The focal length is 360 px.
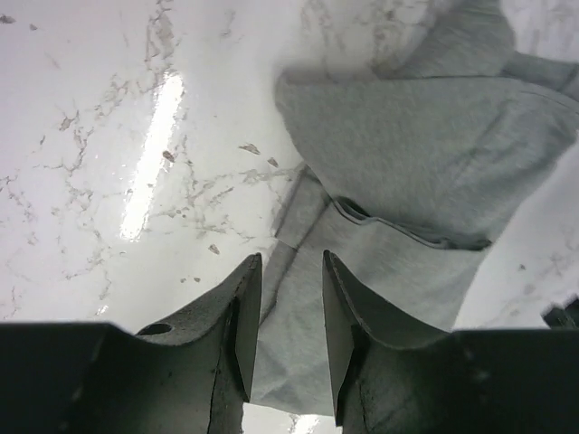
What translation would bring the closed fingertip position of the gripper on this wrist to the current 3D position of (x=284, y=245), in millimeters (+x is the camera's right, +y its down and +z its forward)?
(-7, 5, 159)

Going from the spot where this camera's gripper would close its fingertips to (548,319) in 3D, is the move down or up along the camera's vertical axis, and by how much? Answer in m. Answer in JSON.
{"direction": "down", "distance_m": 0.048}

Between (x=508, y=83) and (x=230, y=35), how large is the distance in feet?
0.663

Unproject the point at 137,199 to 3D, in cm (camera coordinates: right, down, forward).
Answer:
(-12.3, -1.5, 27.8)

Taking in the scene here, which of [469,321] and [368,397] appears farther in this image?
[469,321]

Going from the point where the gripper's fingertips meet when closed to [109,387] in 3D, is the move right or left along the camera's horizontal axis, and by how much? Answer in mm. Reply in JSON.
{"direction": "left", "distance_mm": 17}

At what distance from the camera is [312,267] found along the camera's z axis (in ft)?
0.982

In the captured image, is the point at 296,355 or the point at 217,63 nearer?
the point at 217,63

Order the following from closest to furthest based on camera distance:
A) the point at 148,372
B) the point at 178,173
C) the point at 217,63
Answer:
the point at 148,372 < the point at 217,63 < the point at 178,173

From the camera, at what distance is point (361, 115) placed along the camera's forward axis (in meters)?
0.265

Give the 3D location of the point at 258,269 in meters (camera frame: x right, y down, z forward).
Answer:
(-0.013, 0.019, 0.132)

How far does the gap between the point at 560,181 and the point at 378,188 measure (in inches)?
7.17

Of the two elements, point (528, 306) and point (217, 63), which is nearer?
point (217, 63)

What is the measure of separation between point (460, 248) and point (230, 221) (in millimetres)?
191

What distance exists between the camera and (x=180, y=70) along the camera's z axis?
24.8 centimetres

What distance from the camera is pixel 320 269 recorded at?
0.983ft

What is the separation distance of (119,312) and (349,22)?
304 mm

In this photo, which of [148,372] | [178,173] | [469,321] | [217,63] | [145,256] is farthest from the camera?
[469,321]

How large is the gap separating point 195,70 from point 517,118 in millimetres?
242

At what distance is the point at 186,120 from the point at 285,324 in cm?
19.5

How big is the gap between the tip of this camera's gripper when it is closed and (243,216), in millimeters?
153

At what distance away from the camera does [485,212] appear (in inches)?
11.70

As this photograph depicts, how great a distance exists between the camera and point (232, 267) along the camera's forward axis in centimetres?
31.2

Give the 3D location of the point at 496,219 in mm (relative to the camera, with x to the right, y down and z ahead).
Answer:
(173, 1, 303)

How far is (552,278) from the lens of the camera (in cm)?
36.6

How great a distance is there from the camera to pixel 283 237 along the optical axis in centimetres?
30.1

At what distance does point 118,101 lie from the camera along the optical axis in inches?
9.83
